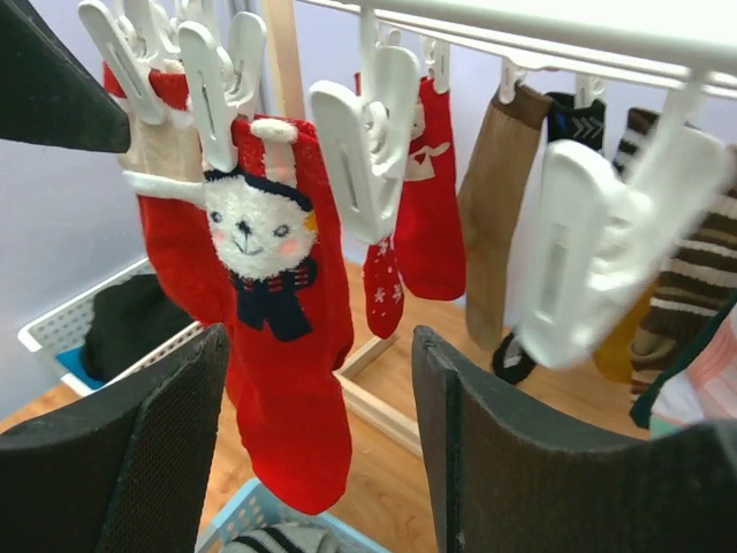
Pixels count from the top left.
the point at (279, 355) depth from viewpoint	23 cm.
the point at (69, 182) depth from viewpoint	66 cm.
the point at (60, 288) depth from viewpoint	70 cm.
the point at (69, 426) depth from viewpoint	7 cm.
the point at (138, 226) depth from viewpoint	76 cm.
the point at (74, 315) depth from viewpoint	70 cm.
